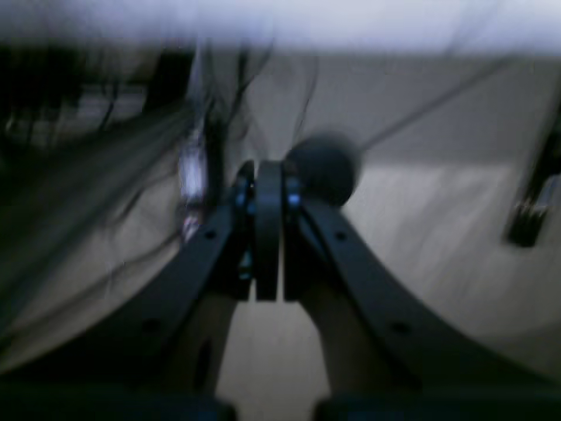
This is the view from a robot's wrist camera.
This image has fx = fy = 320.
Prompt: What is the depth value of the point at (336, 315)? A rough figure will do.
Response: 7 cm

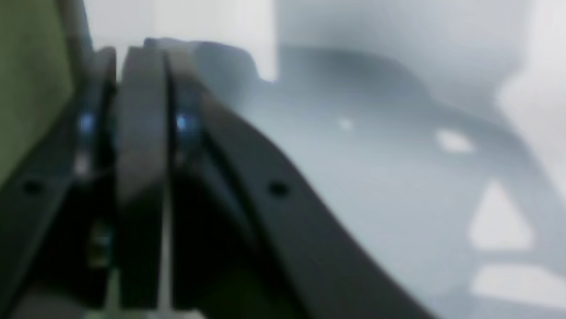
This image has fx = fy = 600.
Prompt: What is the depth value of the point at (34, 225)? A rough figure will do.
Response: 7 cm

